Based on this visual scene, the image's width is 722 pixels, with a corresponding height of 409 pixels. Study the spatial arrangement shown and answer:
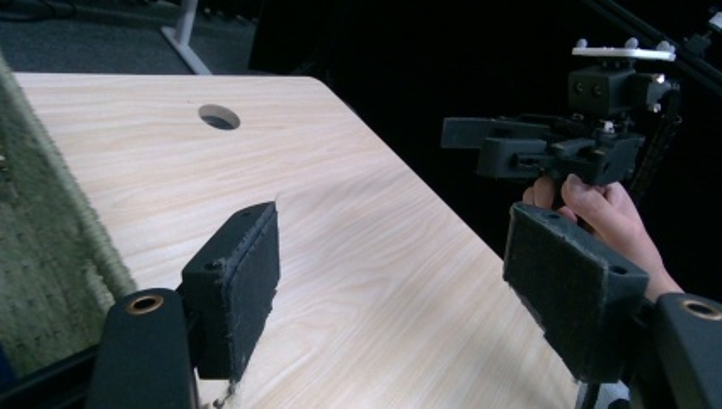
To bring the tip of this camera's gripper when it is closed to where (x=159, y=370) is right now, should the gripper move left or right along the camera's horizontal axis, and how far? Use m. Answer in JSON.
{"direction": "left", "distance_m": 0.035}

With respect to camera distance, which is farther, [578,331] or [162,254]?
[162,254]

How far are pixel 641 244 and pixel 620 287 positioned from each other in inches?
9.77

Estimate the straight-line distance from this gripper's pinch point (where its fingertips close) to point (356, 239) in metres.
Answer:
0.311

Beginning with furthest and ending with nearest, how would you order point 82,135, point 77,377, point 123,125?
point 123,125, point 82,135, point 77,377

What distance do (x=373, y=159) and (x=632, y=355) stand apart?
19.75 inches

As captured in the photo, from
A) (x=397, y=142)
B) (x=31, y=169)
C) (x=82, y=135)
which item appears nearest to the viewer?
(x=31, y=169)

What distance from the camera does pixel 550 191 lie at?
0.948 ft

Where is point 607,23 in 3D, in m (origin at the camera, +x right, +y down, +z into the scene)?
(0.680, -0.503, 1.014)

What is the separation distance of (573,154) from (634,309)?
0.640 ft

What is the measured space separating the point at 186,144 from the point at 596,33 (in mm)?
1145

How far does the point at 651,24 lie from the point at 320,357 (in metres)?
1.198

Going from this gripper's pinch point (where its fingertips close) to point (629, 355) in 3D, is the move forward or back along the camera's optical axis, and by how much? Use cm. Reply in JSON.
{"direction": "back", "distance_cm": 4.3}

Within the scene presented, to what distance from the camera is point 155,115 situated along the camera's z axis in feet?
1.322

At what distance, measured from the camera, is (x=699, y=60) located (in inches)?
34.27

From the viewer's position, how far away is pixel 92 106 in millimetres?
368

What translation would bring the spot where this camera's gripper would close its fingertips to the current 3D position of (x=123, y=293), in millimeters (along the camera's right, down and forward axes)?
(-107, 29, 37)

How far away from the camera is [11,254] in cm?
24.2

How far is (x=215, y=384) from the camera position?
0.253 m

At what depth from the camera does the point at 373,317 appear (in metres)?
0.358

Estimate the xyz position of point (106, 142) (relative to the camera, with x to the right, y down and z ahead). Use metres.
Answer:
(-0.241, -0.059, 0.346)

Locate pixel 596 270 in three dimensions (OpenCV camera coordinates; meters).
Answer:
(0.045, 0.012, 0.070)

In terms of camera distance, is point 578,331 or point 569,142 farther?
point 569,142

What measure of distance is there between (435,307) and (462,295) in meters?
0.055

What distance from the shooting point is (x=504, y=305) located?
18.58 inches

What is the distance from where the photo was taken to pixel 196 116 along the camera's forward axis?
1.423 feet

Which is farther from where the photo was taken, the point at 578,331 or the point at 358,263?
the point at 358,263
